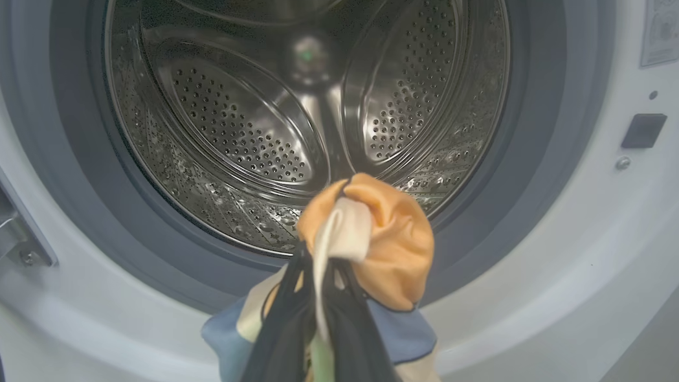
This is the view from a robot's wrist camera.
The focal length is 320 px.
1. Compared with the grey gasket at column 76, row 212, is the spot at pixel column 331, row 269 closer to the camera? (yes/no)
Yes
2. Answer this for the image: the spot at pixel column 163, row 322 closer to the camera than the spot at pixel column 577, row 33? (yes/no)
No
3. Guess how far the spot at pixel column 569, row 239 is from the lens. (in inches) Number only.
9
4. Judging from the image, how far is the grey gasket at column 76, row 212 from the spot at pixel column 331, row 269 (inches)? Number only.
7
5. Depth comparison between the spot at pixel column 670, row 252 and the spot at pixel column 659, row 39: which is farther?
spot at pixel column 670, row 252
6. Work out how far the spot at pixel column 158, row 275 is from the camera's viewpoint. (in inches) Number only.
9
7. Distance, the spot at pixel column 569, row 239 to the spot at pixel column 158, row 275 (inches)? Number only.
12
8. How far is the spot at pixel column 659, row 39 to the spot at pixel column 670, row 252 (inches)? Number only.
6
